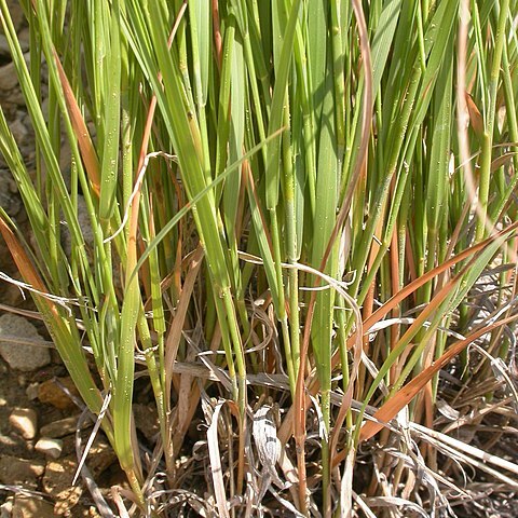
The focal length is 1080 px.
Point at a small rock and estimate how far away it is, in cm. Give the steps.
Position in the image: (62, 485)
Endpoints: (59, 460), (65, 513)
Apparent span = sqrt((65 - 59)**2 + (513 - 460)**2) = 53 px
Physical span ~ 4.0 cm
Depth = focal length * physical span / apparent span = 1080 * 4.0 / 53 = 81.5 cm
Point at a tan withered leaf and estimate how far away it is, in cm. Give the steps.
Position in the image: (80, 130)
Endpoints: (54, 49), (98, 194)
Apparent span = sqrt((98 - 54)**2 + (194 - 49)**2) = 152 px
Physical span ~ 9.4 cm
Depth = focal length * physical span / apparent span = 1080 * 9.4 / 152 = 66.8 cm
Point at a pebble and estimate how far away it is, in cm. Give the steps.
Position in the image: (63, 427)
Endpoints: (40, 432), (90, 421)
Apparent span = sqrt((90 - 40)**2 + (432 - 421)**2) = 51 px
Physical span ~ 4.0 cm
Depth = focal length * physical span / apparent span = 1080 * 4.0 / 51 = 84.7 cm
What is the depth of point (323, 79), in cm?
64.9
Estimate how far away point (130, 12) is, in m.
0.615
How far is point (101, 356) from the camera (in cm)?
71.9
